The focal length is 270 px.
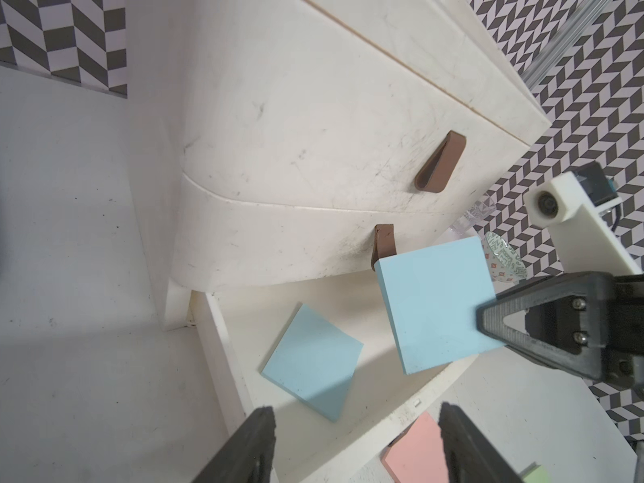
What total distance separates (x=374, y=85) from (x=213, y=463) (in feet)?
0.420

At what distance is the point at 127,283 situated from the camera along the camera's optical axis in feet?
0.780

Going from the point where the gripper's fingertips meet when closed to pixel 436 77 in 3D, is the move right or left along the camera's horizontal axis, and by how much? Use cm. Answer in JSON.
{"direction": "right", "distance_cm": 4.3}

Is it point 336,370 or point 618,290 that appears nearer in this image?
point 618,290

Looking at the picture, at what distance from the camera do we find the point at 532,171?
65.1cm

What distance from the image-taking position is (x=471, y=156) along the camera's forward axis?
18.7 centimetres

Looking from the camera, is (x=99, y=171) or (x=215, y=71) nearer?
(x=215, y=71)

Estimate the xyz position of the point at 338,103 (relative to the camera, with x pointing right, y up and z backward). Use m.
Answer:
(0.008, 0.051, -0.111)

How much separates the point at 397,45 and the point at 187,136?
88mm

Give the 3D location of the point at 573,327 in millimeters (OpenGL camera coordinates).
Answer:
(173, -55, -167)

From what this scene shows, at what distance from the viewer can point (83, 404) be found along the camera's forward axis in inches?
7.14

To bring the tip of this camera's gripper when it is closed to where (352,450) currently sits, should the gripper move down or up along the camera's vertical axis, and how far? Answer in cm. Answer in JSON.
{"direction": "down", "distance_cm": 6.8}

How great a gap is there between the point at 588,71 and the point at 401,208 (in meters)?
0.723

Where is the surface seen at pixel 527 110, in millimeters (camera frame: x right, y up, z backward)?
(139, 83, -175)

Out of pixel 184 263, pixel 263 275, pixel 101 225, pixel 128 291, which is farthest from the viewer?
pixel 101 225

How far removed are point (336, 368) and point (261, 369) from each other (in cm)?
7.6

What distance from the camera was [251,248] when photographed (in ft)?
0.532

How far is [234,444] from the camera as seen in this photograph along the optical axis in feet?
0.232

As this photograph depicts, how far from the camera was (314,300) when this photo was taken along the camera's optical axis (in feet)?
1.012

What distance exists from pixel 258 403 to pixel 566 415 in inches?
20.45

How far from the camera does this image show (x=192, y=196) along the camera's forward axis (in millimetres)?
130

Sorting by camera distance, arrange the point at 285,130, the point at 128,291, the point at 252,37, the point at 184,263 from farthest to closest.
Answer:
the point at 128,291
the point at 184,263
the point at 285,130
the point at 252,37

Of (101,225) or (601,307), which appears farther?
(101,225)

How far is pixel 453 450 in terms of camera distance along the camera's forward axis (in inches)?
2.75

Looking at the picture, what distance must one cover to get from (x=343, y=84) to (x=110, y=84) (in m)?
0.405

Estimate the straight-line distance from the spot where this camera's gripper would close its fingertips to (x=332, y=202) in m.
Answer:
0.103

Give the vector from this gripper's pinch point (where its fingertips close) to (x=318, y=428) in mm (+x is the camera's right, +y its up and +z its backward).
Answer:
(-12, -98, -138)
